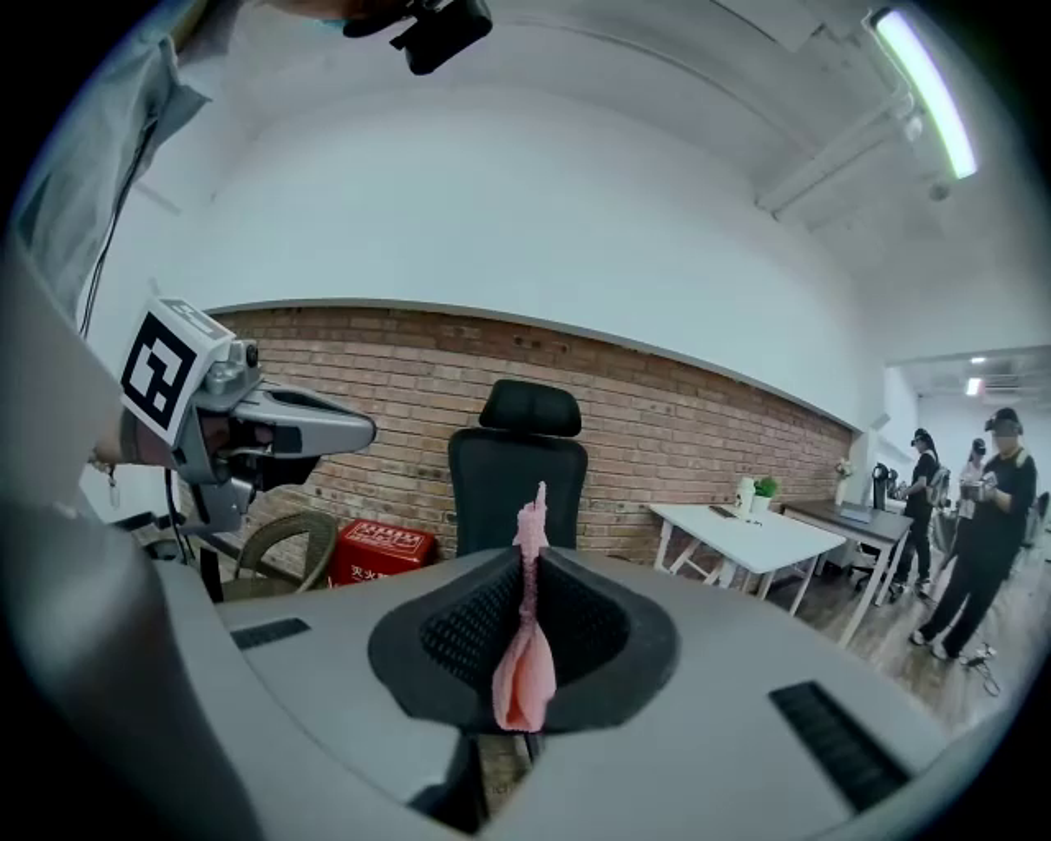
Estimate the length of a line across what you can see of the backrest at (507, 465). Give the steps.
Real size: about 56.9 cm
Edges: (451, 469), (587, 461)
Size in pixels = sqrt((587 - 451)^2 + (469 - 461)^2) = 136 px
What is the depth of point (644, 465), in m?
1.177
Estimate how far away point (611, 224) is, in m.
1.010
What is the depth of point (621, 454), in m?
1.165
